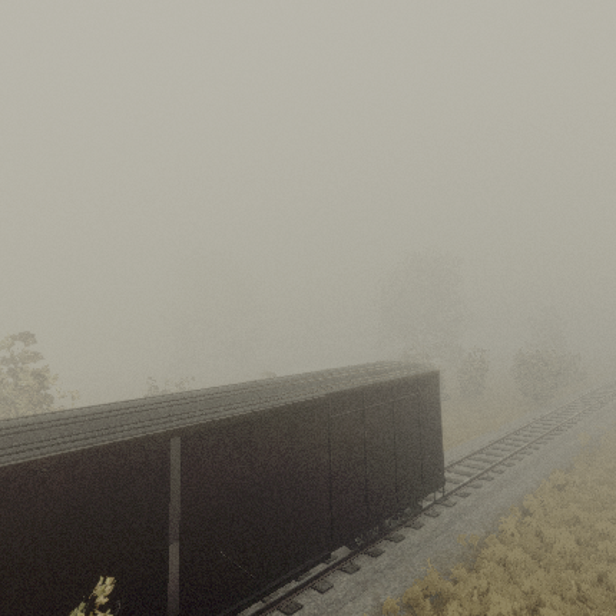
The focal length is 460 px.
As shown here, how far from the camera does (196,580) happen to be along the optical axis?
30.1 feet

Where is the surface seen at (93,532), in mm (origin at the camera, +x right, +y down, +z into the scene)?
(-3215, 3416, 8011)

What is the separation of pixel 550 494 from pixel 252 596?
40.1 feet

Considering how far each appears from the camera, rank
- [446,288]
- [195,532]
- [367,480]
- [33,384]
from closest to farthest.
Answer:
[195,532] → [367,480] → [33,384] → [446,288]

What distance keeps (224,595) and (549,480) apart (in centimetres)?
1479

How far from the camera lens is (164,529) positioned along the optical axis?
28.8ft

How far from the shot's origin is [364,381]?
42.2 feet

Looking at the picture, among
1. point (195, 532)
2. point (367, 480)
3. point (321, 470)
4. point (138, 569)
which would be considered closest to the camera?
point (138, 569)

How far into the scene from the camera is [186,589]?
9039 millimetres

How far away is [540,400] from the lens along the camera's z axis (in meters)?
33.6

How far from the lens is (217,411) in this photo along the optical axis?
972cm

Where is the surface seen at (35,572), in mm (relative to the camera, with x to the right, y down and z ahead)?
(-3759, 3680, 7489)

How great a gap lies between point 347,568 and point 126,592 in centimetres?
651

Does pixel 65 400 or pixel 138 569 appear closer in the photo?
pixel 138 569

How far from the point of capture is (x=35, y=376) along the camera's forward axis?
18.4 m

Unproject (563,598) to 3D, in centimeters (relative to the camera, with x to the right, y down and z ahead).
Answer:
(663, 740, 1187)

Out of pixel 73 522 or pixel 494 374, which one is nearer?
pixel 73 522

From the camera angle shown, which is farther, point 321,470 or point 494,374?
point 494,374

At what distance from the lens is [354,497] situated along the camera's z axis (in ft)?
39.9

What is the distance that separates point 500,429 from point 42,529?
24.8 meters

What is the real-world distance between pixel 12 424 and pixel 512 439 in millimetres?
22315

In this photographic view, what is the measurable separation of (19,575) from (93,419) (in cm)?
235
